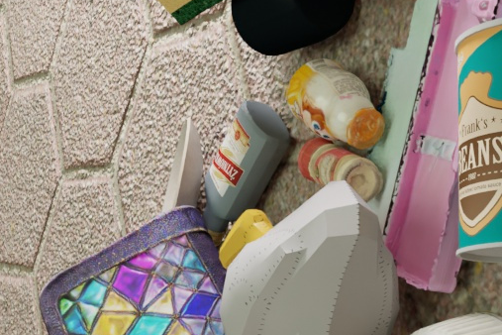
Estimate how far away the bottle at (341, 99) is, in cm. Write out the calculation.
Edges: (292, 76), (382, 136)
Physical span ≈ 9.5 cm
Span in pixels = √((382 − 292)² + (136 − 76)²) = 108 px
Focal length ≈ 910 px
Distance from the camera = focal length × physical span ÷ span in pixels = 910 × 9.5 ÷ 108 = 80.0 cm
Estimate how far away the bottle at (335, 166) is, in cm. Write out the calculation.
Edges: (299, 151), (382, 188)
Physical span ≈ 8.0 cm
Span in pixels = √((382 − 299)² + (188 − 151)²) = 91 px
Distance from the camera = focal length × physical span ÷ span in pixels = 910 × 8.0 ÷ 91 = 80.0 cm
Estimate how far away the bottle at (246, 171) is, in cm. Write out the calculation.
Edges: (274, 110), (208, 230)
Physical span ≈ 14.4 cm
Span in pixels = √((274 − 208)² + (230 − 110)²) = 137 px
Distance from the camera = focal length × physical span ÷ span in pixels = 910 × 14.4 ÷ 137 = 95.6 cm
